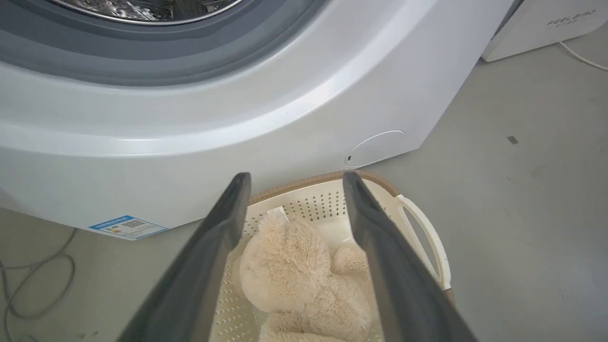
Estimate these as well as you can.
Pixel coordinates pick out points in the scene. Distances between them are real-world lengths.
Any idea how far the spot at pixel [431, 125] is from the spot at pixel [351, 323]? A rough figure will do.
approx 13 inches
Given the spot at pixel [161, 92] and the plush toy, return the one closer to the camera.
The spot at pixel [161, 92] is the nearer one.
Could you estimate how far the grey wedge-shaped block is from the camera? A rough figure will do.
I don't see any grey wedge-shaped block in this image.
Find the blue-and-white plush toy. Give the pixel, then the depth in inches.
I can't find the blue-and-white plush toy in this picture.
